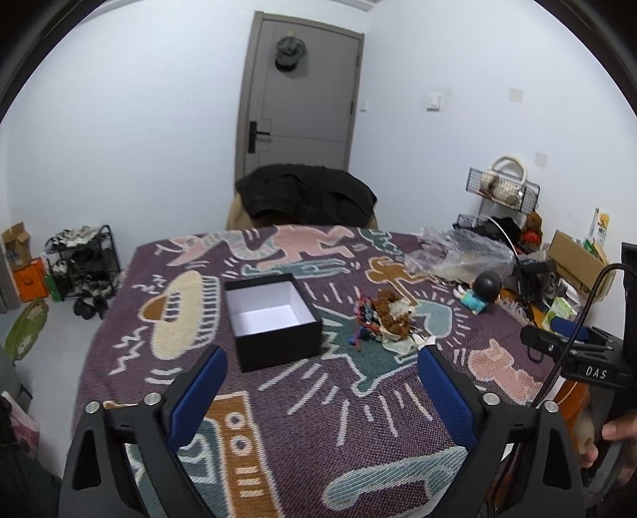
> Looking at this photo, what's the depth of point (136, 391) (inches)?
8.1
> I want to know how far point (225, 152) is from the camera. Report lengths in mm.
1444
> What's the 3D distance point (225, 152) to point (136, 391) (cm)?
164.6
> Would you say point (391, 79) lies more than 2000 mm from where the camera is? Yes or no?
no
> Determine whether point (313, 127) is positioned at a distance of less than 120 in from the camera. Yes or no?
yes
